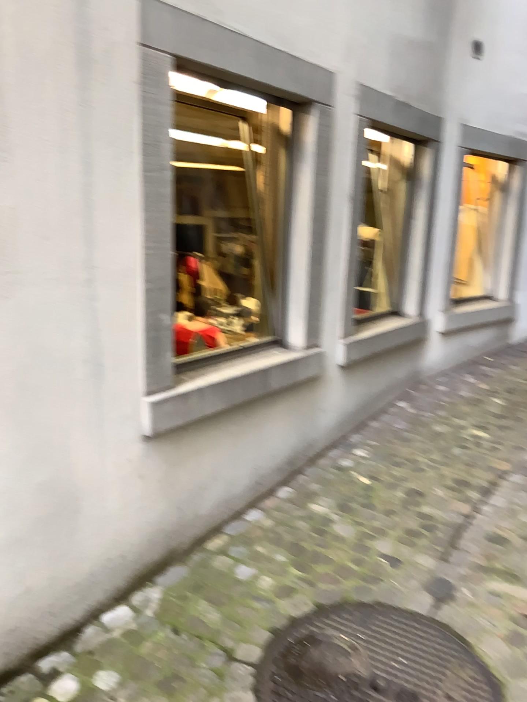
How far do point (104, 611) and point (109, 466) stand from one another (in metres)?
0.53

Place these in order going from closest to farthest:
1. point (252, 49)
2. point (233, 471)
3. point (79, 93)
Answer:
point (79, 93), point (252, 49), point (233, 471)

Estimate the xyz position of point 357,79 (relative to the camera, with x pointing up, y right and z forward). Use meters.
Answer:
(1.25, 0.45, 2.79)

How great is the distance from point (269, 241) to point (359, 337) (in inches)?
28.4

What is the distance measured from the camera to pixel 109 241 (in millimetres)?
1840

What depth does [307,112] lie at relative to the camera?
9.08ft

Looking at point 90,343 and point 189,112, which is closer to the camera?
point 90,343

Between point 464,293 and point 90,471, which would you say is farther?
point 464,293

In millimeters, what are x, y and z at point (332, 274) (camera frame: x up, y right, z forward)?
(338, 341, 2871)

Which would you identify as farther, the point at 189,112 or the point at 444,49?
the point at 444,49

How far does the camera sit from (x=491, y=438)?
135 inches

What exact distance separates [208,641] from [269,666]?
22cm

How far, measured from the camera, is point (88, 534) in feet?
6.33

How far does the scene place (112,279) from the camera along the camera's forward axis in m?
1.87

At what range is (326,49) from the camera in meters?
2.57

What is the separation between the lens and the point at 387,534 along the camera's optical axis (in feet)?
8.30

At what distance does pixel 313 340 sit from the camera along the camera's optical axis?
9.57 ft

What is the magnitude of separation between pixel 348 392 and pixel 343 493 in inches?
23.5

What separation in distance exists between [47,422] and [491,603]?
1.67 meters

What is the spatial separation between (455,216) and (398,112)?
1.13 metres

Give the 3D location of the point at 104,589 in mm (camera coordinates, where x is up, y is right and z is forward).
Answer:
(-851, -546, 2025)

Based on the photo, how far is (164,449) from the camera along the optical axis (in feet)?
7.09

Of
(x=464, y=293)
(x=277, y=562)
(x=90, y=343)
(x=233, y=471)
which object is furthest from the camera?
(x=464, y=293)
